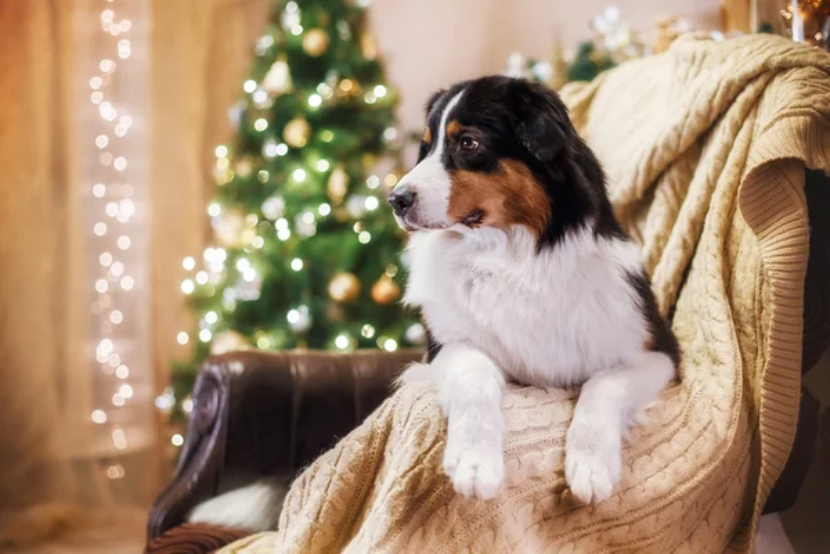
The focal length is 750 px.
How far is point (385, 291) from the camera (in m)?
3.045
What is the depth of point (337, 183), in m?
3.090
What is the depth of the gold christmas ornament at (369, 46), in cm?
322.5
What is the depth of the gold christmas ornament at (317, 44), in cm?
309.4
